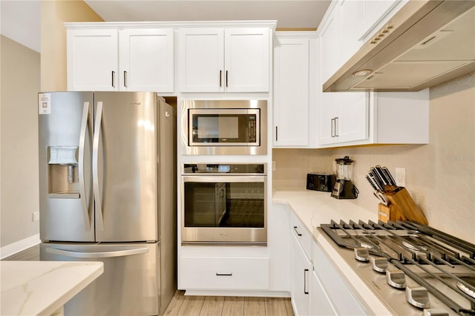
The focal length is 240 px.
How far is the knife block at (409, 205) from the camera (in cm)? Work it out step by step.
Edges: (386, 185), (428, 224)
Actual size ≈ 33.1 cm
Apparent size = √((428 - 386)² + (224 - 185)²) = 57 px
Depth = focal length · actual size / apparent size = 240 · 33.1 / 57 = 139.4 cm
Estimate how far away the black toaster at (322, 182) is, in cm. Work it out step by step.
Edges: (306, 180), (334, 183)
Actual size ≈ 29.6 cm
Apparent size = √((334 - 306)² + (183 - 180)²) = 28 px
Depth = focal length · actual size / apparent size = 240 · 29.6 / 28 = 253.7 cm
